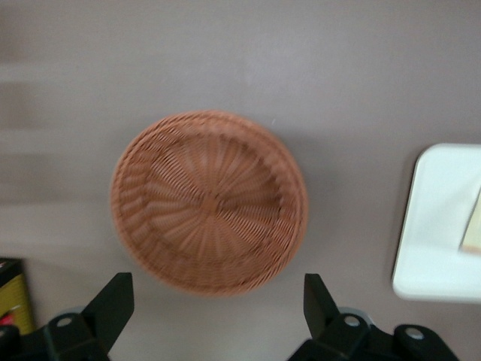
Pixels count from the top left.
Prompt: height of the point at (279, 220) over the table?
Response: 22 millimetres

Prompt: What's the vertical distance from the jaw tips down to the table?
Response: 315 millimetres

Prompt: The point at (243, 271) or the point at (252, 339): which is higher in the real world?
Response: The point at (243, 271)

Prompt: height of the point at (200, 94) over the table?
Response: 0 millimetres

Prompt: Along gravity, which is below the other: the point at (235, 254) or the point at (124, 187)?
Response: The point at (235, 254)

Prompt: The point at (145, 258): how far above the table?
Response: 50 millimetres

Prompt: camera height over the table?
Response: 456 millimetres

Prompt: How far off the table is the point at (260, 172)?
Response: 17 millimetres

